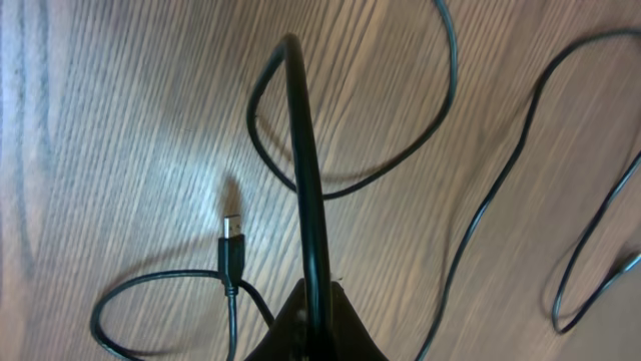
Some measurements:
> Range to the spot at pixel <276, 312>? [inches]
Around 10.4 inches
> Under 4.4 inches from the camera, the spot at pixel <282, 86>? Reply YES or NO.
NO
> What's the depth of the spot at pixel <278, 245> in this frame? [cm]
Around 24.5 centimetres
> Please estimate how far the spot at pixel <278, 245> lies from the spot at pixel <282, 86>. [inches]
Around 4.5 inches
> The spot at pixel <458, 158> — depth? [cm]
Around 26.5 centimetres
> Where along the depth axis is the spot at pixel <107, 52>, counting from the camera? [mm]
Around 177 millimetres
